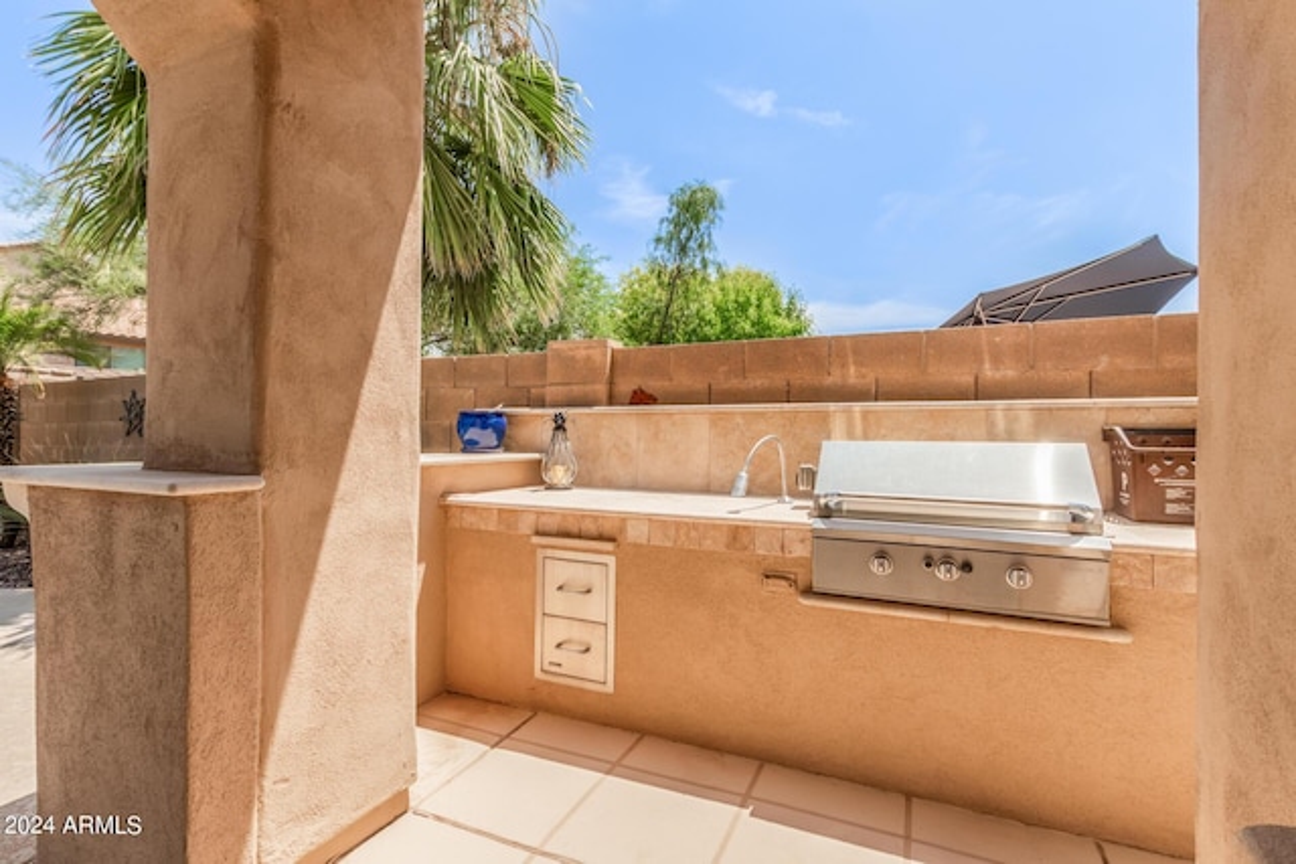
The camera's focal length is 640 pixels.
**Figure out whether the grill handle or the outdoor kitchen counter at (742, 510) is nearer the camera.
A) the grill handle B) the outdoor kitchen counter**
A

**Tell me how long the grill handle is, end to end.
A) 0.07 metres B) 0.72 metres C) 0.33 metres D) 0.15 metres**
B

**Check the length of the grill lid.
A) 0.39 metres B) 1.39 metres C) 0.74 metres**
C

